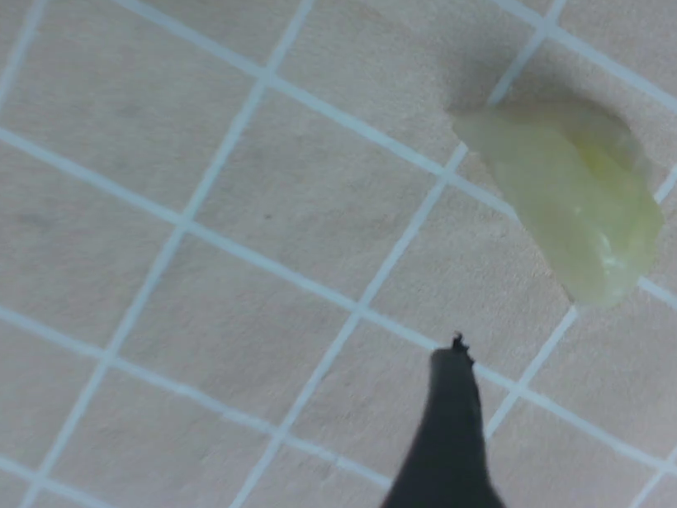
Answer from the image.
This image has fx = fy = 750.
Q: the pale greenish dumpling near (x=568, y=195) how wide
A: My estimate is 33 millimeters.
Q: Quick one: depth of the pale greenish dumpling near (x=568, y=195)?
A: 180 millimeters.
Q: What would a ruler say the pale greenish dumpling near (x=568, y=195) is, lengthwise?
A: It measures roughly 52 millimeters.
